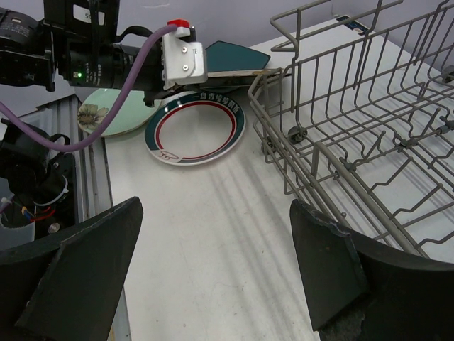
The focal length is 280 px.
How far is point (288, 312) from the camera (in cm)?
34.5
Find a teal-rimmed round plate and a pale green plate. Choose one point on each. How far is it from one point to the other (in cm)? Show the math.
Teal-rimmed round plate: pixel (199, 126), depth ~ 56.2 cm
Pale green plate: pixel (133, 114), depth ~ 61.8 cm
Gap in the image plane ~ 15.9 cm
Depth gap = 61.8 - 56.2 = 5.6 cm
Straight-line distance = sqrt(gap in the image plane**2 + depth gap**2) = sqrt(15.9**2 + 5.6**2) = 16.9 cm
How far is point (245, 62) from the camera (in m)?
0.651
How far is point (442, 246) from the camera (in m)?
0.360
